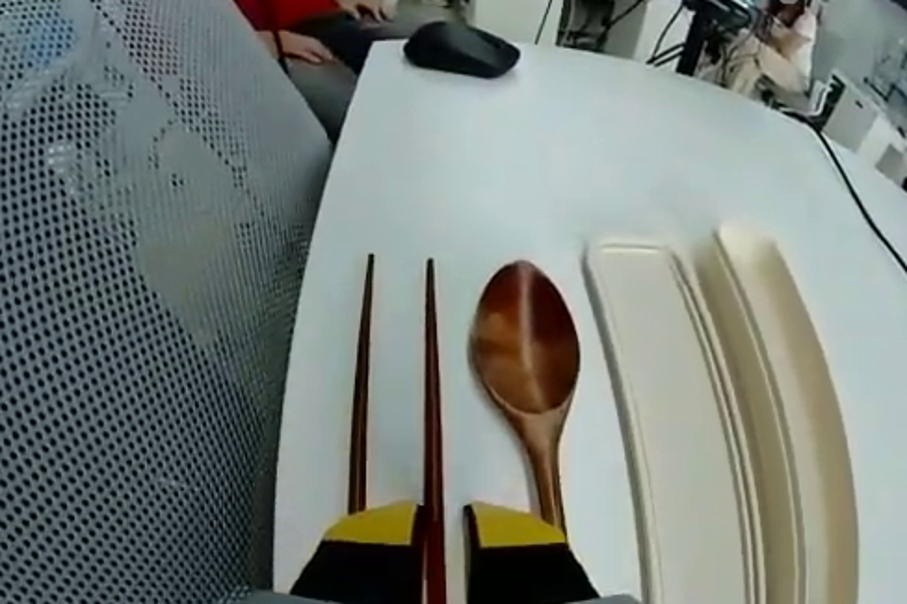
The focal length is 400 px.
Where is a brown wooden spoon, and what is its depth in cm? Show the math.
Position in the image: (525, 342)
Endpoints: (487, 394), (573, 394)
Apparent size = 573 - 487 = 86 px
Physical size ≈ 3.1 cm
Distance = focal length * physical size / apparent size = 400 * 3.1 / 86 = 14.4 cm
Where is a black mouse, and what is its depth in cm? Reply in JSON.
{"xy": [463, 47], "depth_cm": 26.0}
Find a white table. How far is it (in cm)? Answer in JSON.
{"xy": [565, 138], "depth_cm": 22.7}
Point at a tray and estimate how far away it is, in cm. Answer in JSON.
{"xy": [668, 435], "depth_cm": 13.3}
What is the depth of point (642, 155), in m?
0.22
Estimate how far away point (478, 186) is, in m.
0.20
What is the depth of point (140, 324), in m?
0.10
